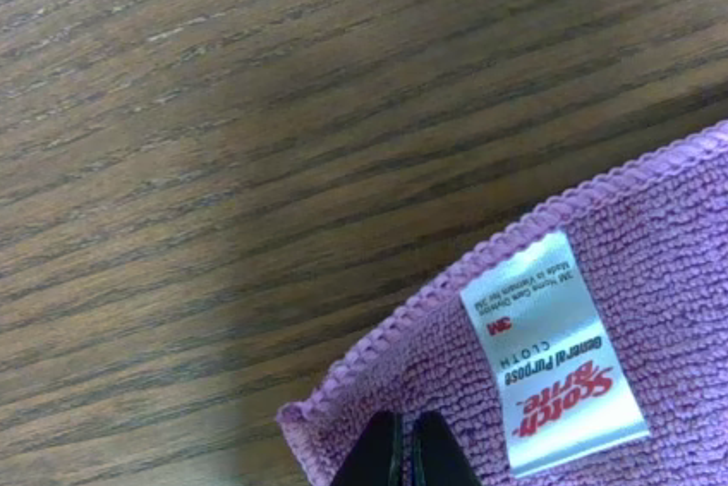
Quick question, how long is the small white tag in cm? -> approximately 3.7 centimeters
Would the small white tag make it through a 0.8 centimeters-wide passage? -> nope
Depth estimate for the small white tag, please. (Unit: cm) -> approximately 9.7 centimeters
